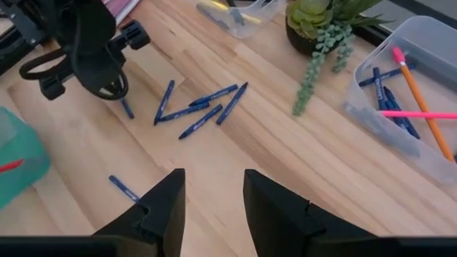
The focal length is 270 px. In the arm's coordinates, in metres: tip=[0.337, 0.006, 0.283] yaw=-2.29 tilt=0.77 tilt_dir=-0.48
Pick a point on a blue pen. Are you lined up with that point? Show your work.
Blue pen: pixel (196, 126)
Spot straight below the gripper: (246, 223)
Gap right in the picture ≈ -0.069 m
Gap up in the picture ≈ 0.151 m
Picture right, in the arm's axes = (cos(yaw), sin(yaw)) = (cos(-2.29), sin(-2.29)) = (-0.659, -0.752)
Picture up, in the arm's axes = (-sin(yaw), cos(yaw)) = (0.752, -0.659)
Move = gap right * picture right + gap up * picture up = -0.069 * (-0.659, -0.752) + 0.151 * (0.752, -0.659) = (0.159, -0.048) m
New position = tip + move = (0.337, 0.006) + (0.159, -0.048) = (0.496, -0.042) m
Length of the move = sqrt(0.159^2 + (-0.048)^2) = 0.166 m
Lined up (within 0.02 m)? 0.166 >= 0.02, so no
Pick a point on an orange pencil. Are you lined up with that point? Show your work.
Orange pencil: pixel (396, 51)
Spot straight below the gripper: (246, 223)
Gap right in the picture ≈ 0.235 m
Gap up in the picture ≈ 0.235 m
Picture right, in the arm's axes = (cos(yaw), sin(yaw)) = (cos(-2.29), sin(-2.29)) = (-0.659, -0.752)
Picture up, in the arm's axes = (-sin(yaw), cos(yaw)) = (0.752, -0.659)
Move = gap right * picture right + gap up * picture up = 0.235 * (-0.659, -0.752) + 0.235 * (0.752, -0.659) = (0.022, -0.332) m
New position = tip + move = (0.337, 0.006) + (0.022, -0.332) = (0.359, -0.326) m
Length of the move = sqrt(0.022^2 + (-0.332)^2) = 0.333 m
Lined up (within 0.02 m)? 0.333 >= 0.02, so no
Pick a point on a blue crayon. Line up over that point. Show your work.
Blue crayon: pixel (231, 88)
Spot straight below the gripper: (246, 223)
Gap right in the picture ≈ -0.010 m
Gap up in the picture ≈ 0.213 m
Picture right, in the arm's axes = (cos(yaw), sin(yaw)) = (cos(-2.29), sin(-2.29)) = (-0.659, -0.752)
Picture up, in the arm's axes = (-sin(yaw), cos(yaw)) = (0.752, -0.659)
Move = gap right * picture right + gap up * picture up = -0.010 * (-0.659, -0.752) + 0.213 * (0.752, -0.659) = (0.167, -0.133) m
New position = tip + move = (0.337, 0.006) + (0.167, -0.133) = (0.504, -0.127) m
Length of the move = sqrt(0.167^2 + (-0.133)^2) = 0.213 m
Already lined up (within 0.02 m)? 0.213 >= 0.02, so no
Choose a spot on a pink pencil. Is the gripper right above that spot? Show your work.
Pink pencil: pixel (428, 115)
Spot straight below the gripper: (246, 223)
Gap right in the picture ≈ 0.248 m
Gap up in the picture ≈ 0.132 m
Picture right, in the arm's axes = (cos(yaw), sin(yaw)) = (cos(-2.29), sin(-2.29)) = (-0.659, -0.752)
Picture up, in the arm's axes = (-sin(yaw), cos(yaw)) = (0.752, -0.659)
Move = gap right * picture right + gap up * picture up = 0.248 * (-0.659, -0.752) + 0.132 * (0.752, -0.659) = (-0.064, -0.273) m
New position = tip + move = (0.337, 0.006) + (-0.064, -0.273) = (0.273, -0.267) m
Length of the move = sqrt((-0.064)^2 + (-0.273)^2) = 0.280 m
Lined up (within 0.02 m)? 0.280 >= 0.02, so no
